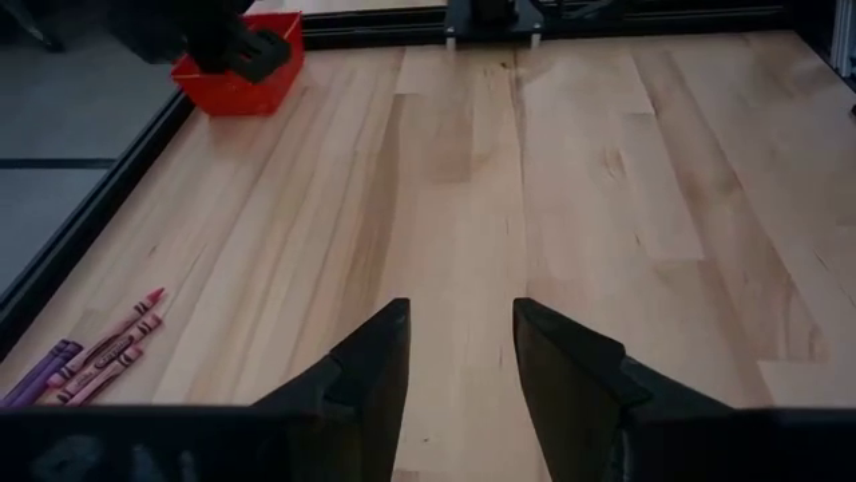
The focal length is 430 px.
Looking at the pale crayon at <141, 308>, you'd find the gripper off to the right in this shot.
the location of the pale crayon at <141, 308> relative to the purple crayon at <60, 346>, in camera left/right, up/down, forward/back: 0.05 meters right, 0.02 meters up and 0.02 meters forward
